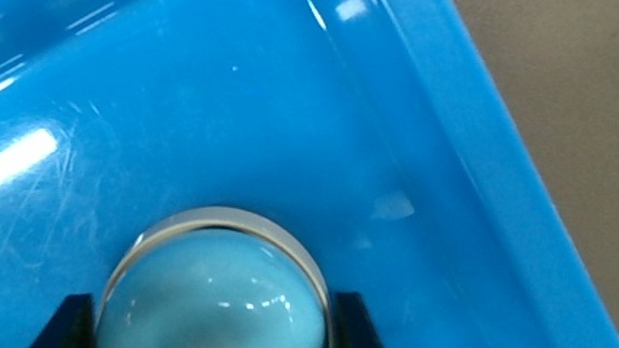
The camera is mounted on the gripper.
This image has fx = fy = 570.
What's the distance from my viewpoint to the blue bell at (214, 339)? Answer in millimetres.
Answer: It's 123 mm away.
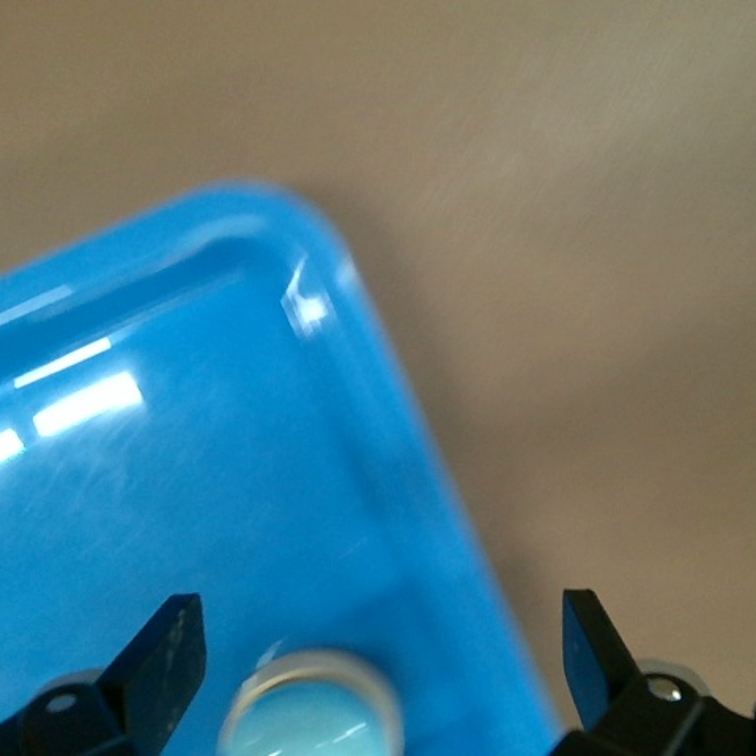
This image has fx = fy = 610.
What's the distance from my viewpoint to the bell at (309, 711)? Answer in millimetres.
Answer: It's 214 mm away.
